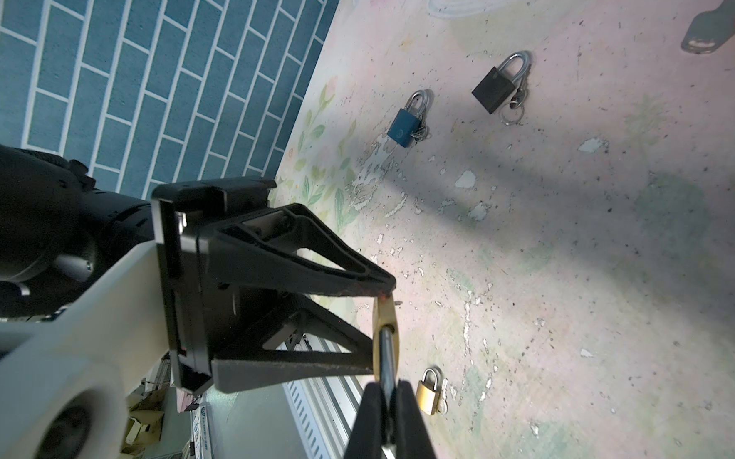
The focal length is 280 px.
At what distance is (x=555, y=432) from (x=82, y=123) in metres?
0.777

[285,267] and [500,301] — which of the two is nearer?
[285,267]

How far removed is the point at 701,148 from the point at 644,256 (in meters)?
0.066

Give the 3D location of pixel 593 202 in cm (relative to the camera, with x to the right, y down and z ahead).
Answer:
(16.0, -1.8, 18.8)

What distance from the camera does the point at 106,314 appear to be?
0.333 ft

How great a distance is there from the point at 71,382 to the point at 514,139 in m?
0.287

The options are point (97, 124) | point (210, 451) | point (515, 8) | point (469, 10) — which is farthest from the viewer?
point (210, 451)

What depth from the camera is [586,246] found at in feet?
0.612

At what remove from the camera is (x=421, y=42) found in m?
0.365

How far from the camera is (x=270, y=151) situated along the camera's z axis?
0.706 m

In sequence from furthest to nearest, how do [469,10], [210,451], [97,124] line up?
[210,451] > [97,124] > [469,10]

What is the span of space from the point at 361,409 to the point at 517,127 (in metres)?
0.250

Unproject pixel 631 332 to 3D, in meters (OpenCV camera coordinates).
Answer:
(0.162, 0.059, 0.160)

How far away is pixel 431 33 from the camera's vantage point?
35.3cm

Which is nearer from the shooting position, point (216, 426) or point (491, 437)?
point (491, 437)

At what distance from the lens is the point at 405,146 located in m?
0.344

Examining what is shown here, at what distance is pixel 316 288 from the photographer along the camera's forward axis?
0.123 meters

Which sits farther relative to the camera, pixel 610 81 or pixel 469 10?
pixel 469 10

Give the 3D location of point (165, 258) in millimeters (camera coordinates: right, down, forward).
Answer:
(-88, 12, 129)

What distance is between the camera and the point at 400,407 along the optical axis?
0.257 feet

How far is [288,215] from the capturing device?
0.156 meters

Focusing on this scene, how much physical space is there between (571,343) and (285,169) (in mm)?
583

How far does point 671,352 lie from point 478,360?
11.9 centimetres
